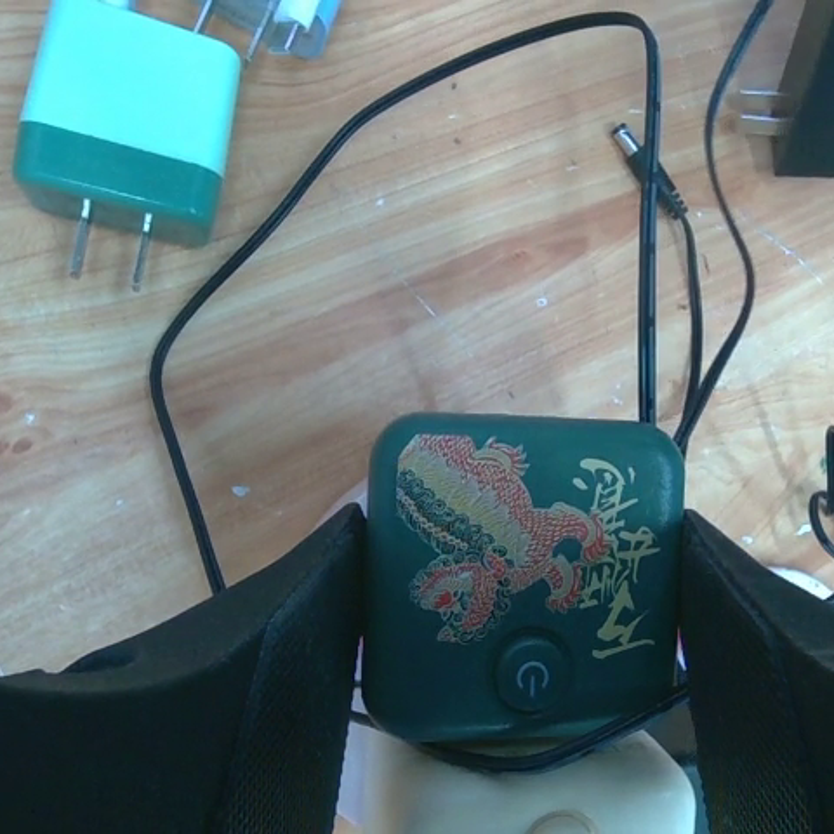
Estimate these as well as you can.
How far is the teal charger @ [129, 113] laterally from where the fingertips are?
Should be 0.090 m left.
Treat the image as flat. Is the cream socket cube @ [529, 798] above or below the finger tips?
In the image, the cream socket cube @ [529, 798] is below the finger tips.
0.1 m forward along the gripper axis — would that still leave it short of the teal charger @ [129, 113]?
no
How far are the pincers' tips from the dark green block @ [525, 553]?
Estimated at 0.023 m.
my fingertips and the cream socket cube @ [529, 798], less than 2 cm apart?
no
